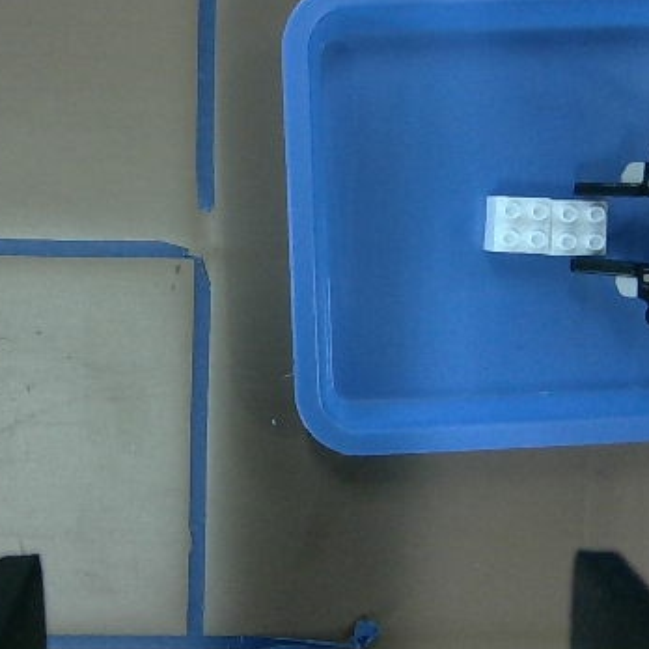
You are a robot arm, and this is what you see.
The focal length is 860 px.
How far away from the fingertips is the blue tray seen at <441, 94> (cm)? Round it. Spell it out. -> Thirty-nine centimetres.
